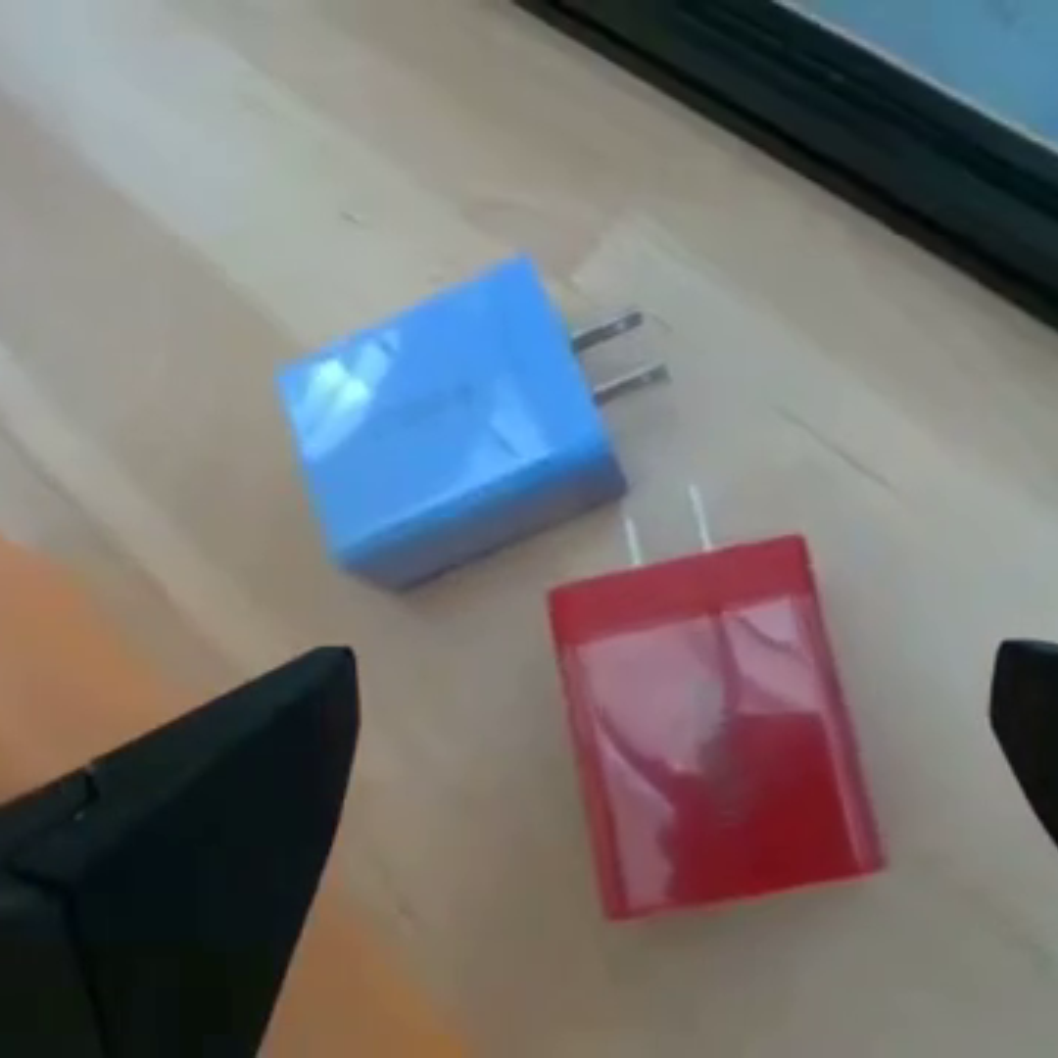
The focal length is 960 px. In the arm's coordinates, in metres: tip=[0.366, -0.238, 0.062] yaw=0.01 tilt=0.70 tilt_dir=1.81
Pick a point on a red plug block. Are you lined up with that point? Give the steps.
Red plug block: pixel (712, 721)
Going straight down, the gripper lands at: (715, 734)
Gap right in the picture: about 0.000 m
Gap up in the picture: about 0.002 m
Picture right, in the arm's axes = (cos(yaw), sin(yaw)) = (cos(0.01), sin(0.01)) = (1.000, 0.010)
Picture up, in the arm's axes = (-sin(yaw), cos(yaw)) = (-0.010, 1.000)
Move = gap right * picture right + gap up * picture up = 0.000 * (1.000, 0.010) + 0.002 * (-0.010, 1.000) = (0.000, 0.002) m
New position = tip + move = (0.366, -0.238) + (0.000, 0.002) = (0.366, -0.236) m
Length of the move = sqrt(0.000^2 + 0.002^2) = 0.002 m
Lined up (within 0.02 m)? 0.002 < 0.02, so yes
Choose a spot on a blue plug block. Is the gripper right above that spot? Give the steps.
Blue plug block: pixel (448, 421)
Going straight down, the gripper lands at: (715, 734)
Gap right in the picture: about -0.046 m
Gap up in the picture: about 0.056 m
Picture right, in the arm's axes = (cos(yaw), sin(yaw)) = (cos(0.01), sin(0.01)) = (1.000, 0.010)
Picture up, in the arm's axes = (-sin(yaw), cos(yaw)) = (-0.010, 1.000)
Move = gap right * picture right + gap up * picture up = -0.046 * (1.000, 0.010) + 0.056 * (-0.010, 1.000) = (-0.047, 0.056) m
New position = tip + move = (0.366, -0.238) + (-0.047, 0.056) = (0.319, -0.182) m
Length of the move = sqrt((-0.047)^2 + 0.056^2) = 0.073 m
Lined up (within 0.02 m)? 0.073 >= 0.02, so no
